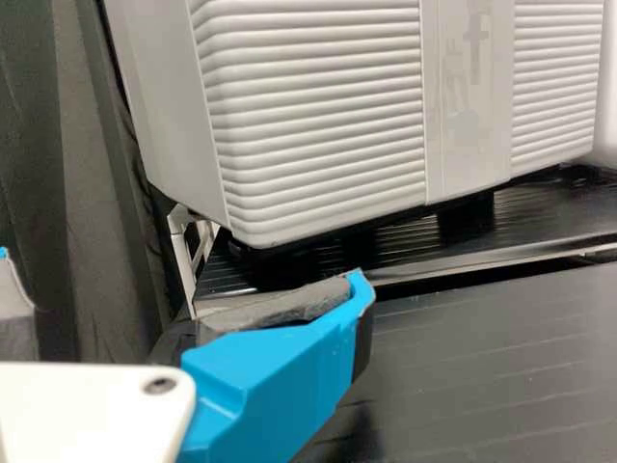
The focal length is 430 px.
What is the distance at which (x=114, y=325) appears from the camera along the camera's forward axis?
95.0cm

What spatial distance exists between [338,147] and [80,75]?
2.604 ft

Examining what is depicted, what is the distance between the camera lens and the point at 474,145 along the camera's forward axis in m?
0.373

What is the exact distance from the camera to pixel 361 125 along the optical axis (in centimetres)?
31.7

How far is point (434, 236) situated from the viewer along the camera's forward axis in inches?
16.48

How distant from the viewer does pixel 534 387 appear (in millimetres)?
212

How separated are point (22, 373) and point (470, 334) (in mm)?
238

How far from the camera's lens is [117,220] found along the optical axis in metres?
0.934

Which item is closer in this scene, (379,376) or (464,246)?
(379,376)

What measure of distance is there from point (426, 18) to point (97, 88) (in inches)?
31.09

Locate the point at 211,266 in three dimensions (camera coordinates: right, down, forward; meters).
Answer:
(-0.092, 0.038, 0.424)

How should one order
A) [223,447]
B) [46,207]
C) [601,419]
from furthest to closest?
[46,207], [601,419], [223,447]

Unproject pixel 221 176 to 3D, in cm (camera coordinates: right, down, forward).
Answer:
(-6.1, -3.8, 31.3)

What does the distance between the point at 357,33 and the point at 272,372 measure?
0.270 metres

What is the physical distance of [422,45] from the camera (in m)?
0.327

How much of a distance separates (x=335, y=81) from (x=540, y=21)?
221 mm

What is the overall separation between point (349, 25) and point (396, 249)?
0.650 feet

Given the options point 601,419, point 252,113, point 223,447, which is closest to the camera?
point 223,447

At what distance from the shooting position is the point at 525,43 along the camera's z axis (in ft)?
1.251

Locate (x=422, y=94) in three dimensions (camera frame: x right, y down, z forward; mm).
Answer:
(91, -104, 337)

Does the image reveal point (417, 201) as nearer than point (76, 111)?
Yes

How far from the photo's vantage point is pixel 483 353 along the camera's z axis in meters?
0.242

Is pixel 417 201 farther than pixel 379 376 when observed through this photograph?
Yes
